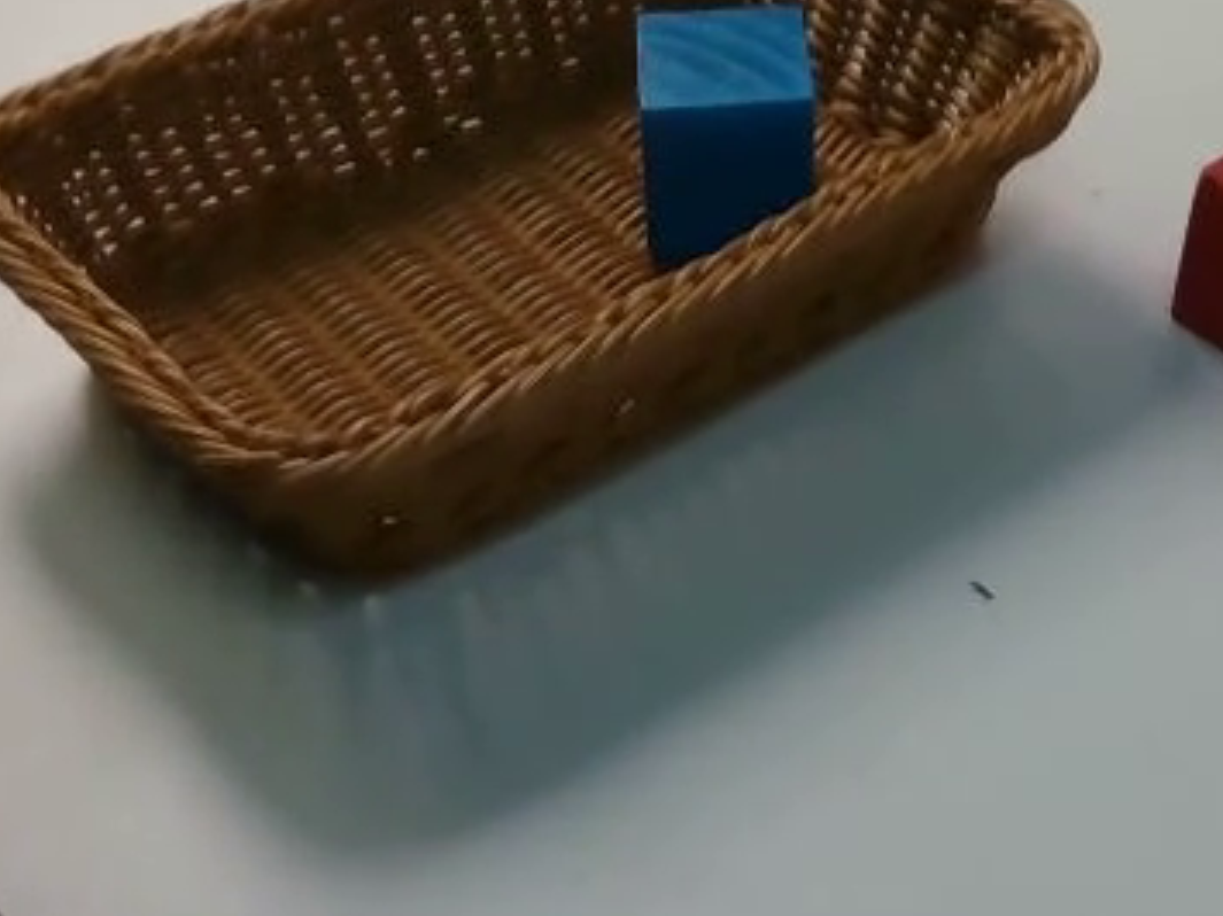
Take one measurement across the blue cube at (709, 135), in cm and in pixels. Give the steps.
Physical size: about 4.9 cm
Endpoints: (641, 139), (813, 129)
Size in the image = sqrt((813 - 641)^2 + (139 - 129)^2) = 172 px
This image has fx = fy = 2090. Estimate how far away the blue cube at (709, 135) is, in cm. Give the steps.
Distance from the camera = focal length * physical size / size in the image = 2090 * 4.9 / 172 = 59.5 cm
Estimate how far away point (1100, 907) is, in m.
0.481
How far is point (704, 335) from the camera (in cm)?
56.4
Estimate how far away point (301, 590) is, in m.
0.554
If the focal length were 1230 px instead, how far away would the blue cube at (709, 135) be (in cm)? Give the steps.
Distance from the camera = focal length * physical size / size in the image = 1230 * 4.9 / 172 = 35.0 cm
